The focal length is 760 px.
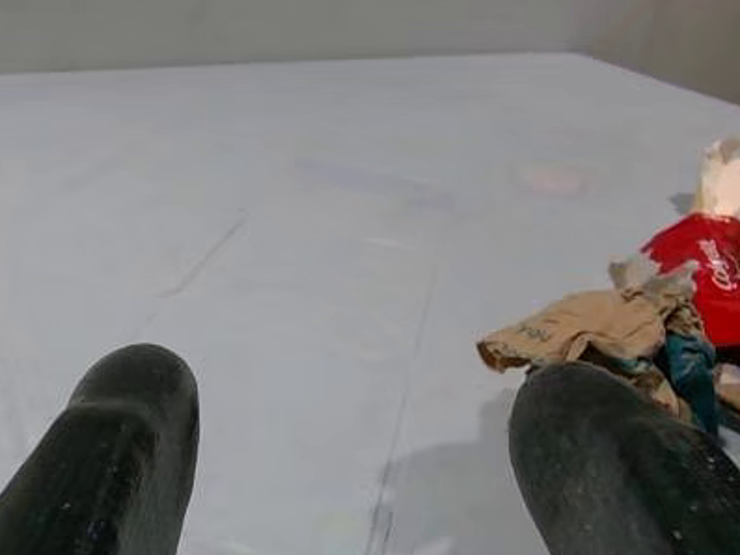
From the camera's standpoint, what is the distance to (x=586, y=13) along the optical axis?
0.98 m

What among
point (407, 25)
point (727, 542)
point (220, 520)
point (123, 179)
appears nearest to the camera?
point (727, 542)

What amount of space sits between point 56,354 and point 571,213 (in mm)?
316

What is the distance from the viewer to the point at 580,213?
0.48 metres

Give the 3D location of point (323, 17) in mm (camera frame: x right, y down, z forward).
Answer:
(-54, -292, 870)

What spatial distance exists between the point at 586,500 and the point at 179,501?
47 millimetres

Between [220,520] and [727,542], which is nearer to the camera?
[727,542]

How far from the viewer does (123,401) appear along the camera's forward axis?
8.1 centimetres

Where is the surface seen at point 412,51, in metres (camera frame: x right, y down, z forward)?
(0.048, -0.264, 0.912)

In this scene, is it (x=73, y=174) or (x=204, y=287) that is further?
(x=73, y=174)

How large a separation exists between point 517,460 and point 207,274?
0.891ft

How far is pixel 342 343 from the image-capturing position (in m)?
0.31

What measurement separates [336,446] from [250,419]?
0.105 ft

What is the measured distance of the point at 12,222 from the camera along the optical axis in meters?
0.39

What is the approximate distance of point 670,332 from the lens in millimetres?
251

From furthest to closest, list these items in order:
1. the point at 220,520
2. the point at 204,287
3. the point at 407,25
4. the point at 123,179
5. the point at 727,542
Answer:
the point at 407,25
the point at 123,179
the point at 204,287
the point at 220,520
the point at 727,542

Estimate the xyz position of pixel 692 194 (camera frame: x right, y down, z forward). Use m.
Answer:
(0.214, -0.054, 0.531)

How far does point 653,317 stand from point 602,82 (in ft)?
2.26

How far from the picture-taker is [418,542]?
21.7 centimetres

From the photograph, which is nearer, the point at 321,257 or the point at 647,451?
the point at 647,451

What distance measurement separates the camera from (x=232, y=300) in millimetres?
337

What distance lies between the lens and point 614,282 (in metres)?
0.39

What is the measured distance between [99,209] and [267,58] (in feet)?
1.61
